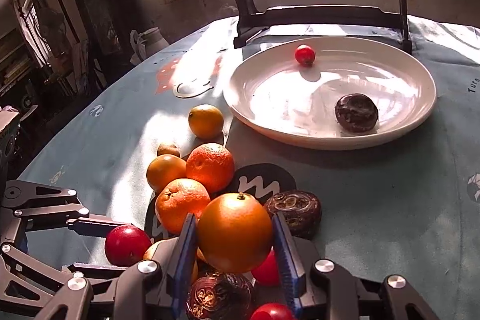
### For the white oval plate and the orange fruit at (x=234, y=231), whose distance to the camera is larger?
the white oval plate

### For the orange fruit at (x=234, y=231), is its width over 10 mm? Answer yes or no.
yes

